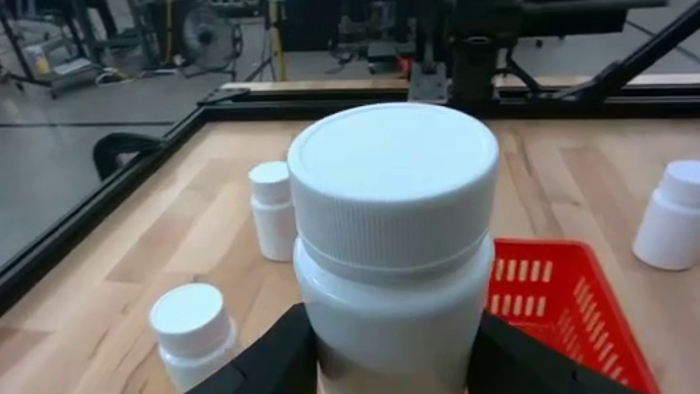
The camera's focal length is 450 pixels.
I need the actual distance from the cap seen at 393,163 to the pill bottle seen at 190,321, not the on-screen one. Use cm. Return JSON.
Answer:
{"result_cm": 16.8}
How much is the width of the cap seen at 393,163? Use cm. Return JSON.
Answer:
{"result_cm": 3.1}
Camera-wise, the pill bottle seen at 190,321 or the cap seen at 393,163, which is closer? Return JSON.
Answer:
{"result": "cap"}
